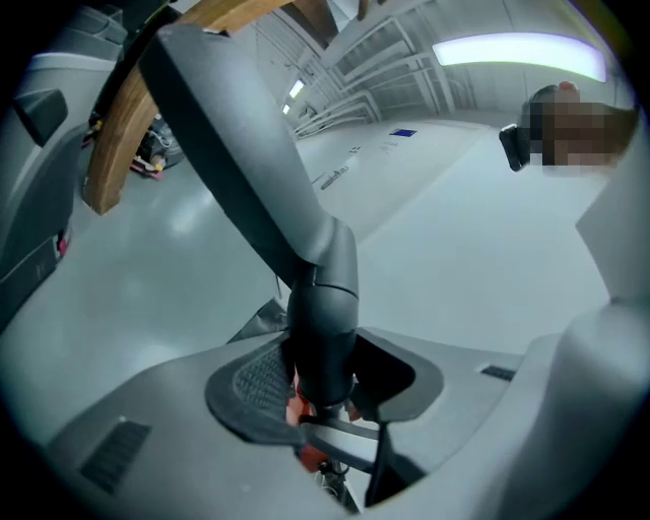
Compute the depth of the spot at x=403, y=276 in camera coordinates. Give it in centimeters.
63.8 cm
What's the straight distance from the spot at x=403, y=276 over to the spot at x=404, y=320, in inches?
7.6 in
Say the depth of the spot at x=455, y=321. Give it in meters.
0.430 m
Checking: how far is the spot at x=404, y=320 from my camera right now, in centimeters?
54.8 cm
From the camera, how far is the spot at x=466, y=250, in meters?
0.508 m
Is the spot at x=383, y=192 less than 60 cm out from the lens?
No
